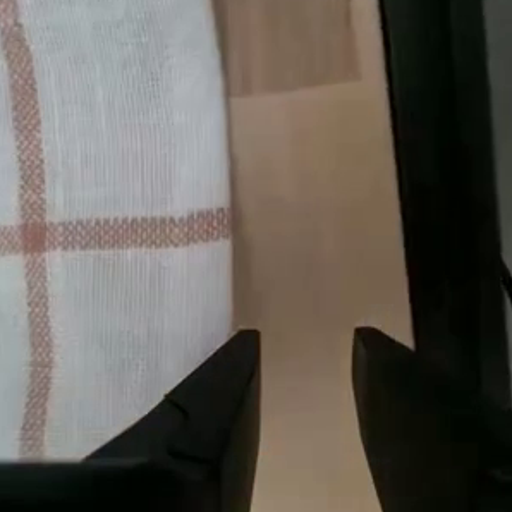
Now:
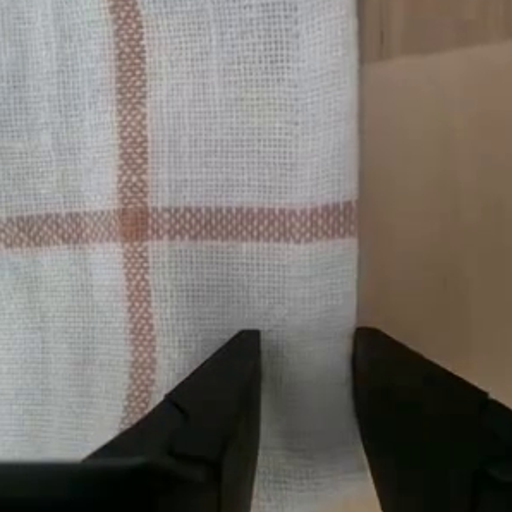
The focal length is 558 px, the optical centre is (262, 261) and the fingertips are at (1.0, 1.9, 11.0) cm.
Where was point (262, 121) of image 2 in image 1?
[143, 143]
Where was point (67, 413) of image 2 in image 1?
out of view
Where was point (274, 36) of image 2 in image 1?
[149, 70]
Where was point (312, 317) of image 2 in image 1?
[191, 315]
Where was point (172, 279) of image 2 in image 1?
[68, 285]
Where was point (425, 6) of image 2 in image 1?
[278, 49]
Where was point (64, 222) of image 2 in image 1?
out of view
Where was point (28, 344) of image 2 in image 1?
out of view
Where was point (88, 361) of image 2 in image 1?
out of view
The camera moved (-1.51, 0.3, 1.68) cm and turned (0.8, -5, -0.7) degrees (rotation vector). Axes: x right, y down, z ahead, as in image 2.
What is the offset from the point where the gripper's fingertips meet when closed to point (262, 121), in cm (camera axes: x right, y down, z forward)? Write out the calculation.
Same point in image 1: (143, 143)
Lens distortion: small
With the camera's turn undone = (143, 143) rotated by (-0.8, 5, 0.7) degrees = (195, 152)
Disparity in x = 195 − 262 = -67 px
Pixels from centre = 195 − 262 = -67 px
Depth = (focal length × move right − pixels from centre × move ahead) / disparity = (558 × (-1.51) − (-67) × 1.68) / (-67) = (-842.58 − (-112.56)) / (-67) = -730.02 / (-67) = 10.9 cm
Right of the camera = (x − centre x) × depth / focal length = (262 − 262) × 10.9 / 558 = 0.0 cm
Down from the camera = (y − centre y) × depth / focal length = (121 − 261) × 10.9 / 558 = -2.7 cm
Offset = (right, down, depth) − fingertips = (0.0, -2.7, 10.9) − (1.0, 1.9, 11.0) = (-1.0, -4.6, -0.1) cm
If I closed now, would that point be between the fingertips? no
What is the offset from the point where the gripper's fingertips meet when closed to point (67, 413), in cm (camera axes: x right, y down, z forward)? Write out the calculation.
Same point in image 1: out of view, so can't triangulate
Depth ≈ 11.9 cm
Right of the camera = (x − centre x) × depth / focal length = (67 − 262) × 11.9 / 558 = -4.2 cm
Down from the camera = (y − centre y) × depth / focal length = (413 − 261) × 11.9 / 558 = 3.2 cm
Offset = (right, down, depth) − fingertips = (-4.2, 3.2, 11.9) − (1.0, 1.9, 11.0) = (-5.2, 1.3, 0.9) cm
If I closed now, would that point be between the fingertips? no
